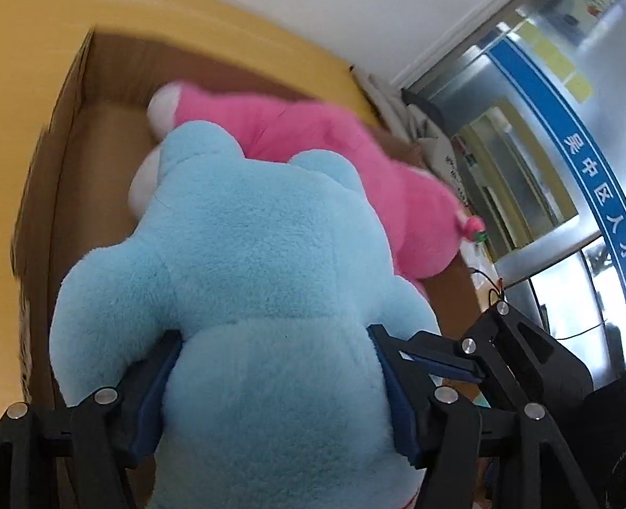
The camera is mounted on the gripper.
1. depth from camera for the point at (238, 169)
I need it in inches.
4.5 inches
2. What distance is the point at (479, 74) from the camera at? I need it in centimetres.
82.2 centimetres
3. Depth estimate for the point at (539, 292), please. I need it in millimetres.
733 millimetres
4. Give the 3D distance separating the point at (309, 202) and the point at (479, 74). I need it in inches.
41.2 inches
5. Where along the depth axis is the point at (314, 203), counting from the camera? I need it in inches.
4.6 inches
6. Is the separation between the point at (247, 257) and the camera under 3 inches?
no
